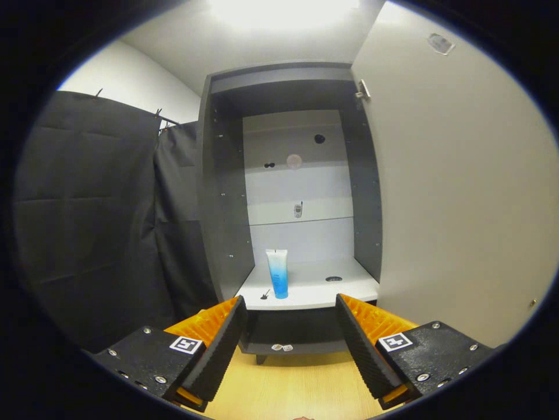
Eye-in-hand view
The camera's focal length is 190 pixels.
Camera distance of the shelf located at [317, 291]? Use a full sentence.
The camera is separated from the shelf located at [317, 291] by 15 in.
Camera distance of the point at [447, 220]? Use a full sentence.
The camera is separated from the point at [447, 220] by 6 in.
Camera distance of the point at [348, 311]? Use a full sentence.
The camera is separated from the point at [348, 311] by 4 in.
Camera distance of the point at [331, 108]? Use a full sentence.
The camera is separated from the point at [331, 108] by 23 in.
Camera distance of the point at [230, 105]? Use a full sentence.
The camera is separated from the point at [230, 105] by 19 in.
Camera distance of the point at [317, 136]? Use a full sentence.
The camera is separated from the point at [317, 136] by 24 in.
